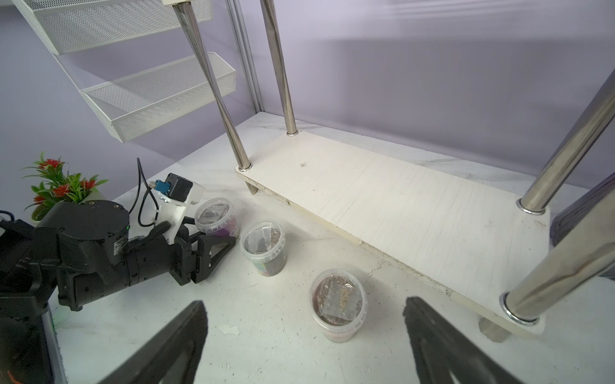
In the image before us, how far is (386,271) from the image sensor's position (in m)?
0.334

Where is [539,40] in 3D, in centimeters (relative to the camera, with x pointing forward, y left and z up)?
(36.0, -39.5, 22.9)

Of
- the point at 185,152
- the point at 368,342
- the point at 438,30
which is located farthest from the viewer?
the point at 185,152

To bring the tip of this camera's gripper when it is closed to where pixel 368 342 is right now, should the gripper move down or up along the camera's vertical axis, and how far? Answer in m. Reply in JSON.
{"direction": "down", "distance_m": 0.131}

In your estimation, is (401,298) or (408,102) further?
(408,102)

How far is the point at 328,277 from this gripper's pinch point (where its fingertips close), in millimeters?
192

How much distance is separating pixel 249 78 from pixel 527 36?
0.757 meters

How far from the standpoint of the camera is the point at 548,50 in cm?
35.9

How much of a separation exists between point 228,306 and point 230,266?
0.213ft

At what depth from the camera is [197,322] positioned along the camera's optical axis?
0.091 m

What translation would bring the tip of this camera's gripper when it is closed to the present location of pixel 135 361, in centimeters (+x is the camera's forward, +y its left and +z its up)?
(-2.9, 5.2, 0.1)

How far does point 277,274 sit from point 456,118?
503 millimetres

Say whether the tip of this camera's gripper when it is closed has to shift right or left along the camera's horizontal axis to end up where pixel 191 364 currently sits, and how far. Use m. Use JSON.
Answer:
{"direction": "left", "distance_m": 0.046}

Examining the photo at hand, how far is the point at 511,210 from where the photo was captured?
308 millimetres

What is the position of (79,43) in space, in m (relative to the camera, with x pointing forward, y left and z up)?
(0.396, 0.413, 0.247)

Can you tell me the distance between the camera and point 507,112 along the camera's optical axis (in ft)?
1.422

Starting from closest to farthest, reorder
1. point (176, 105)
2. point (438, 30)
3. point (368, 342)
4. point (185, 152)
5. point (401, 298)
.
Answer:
point (368, 342)
point (401, 298)
point (438, 30)
point (176, 105)
point (185, 152)

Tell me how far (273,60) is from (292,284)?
407 millimetres

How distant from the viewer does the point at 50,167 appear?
388 millimetres

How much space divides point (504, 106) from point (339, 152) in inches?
13.28

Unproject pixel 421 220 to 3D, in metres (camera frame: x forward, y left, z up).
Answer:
(0.315, -0.171, -0.046)

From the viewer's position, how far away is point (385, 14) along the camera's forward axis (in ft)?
1.552

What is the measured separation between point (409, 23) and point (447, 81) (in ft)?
0.463

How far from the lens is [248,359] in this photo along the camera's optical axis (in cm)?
27.7

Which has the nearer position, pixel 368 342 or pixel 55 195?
pixel 368 342

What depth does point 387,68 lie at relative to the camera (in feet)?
1.735

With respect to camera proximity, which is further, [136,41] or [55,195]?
[136,41]
